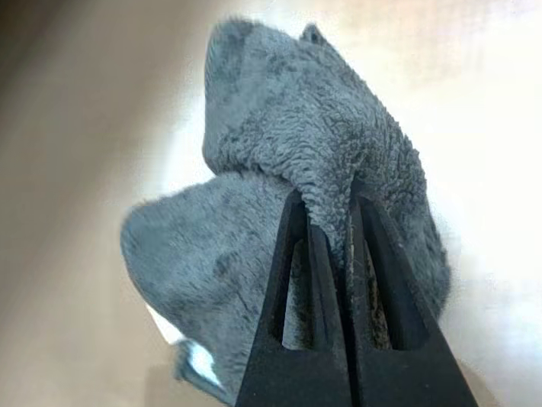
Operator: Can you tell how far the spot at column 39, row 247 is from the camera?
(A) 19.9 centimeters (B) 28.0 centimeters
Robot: (A)
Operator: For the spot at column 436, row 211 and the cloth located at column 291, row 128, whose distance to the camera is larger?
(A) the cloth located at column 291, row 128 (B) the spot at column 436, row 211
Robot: (B)
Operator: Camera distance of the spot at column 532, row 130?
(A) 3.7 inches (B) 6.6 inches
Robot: (B)
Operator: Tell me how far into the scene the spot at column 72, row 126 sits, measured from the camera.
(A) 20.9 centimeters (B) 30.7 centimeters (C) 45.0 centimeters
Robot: (A)
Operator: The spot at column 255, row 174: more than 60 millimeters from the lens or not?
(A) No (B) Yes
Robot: (B)
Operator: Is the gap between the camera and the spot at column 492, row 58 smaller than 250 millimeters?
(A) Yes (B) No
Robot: (A)
